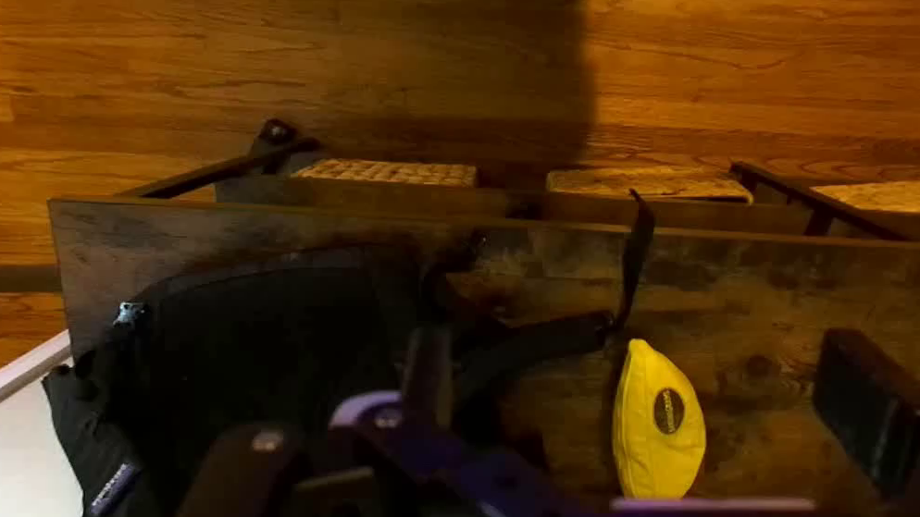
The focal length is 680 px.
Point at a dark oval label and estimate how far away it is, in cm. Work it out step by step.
Pixel: (667, 401)
Endpoints: (668, 387), (668, 434)
Span in the image = 434 − 387 = 47 px
True span ≈ 4.8 cm
Distance from the camera = focal length × true span / span in the image = 680 × 4.8 / 47 = 69.4 cm
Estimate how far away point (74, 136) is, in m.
1.411
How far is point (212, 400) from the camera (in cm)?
60.4
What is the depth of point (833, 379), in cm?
15.4
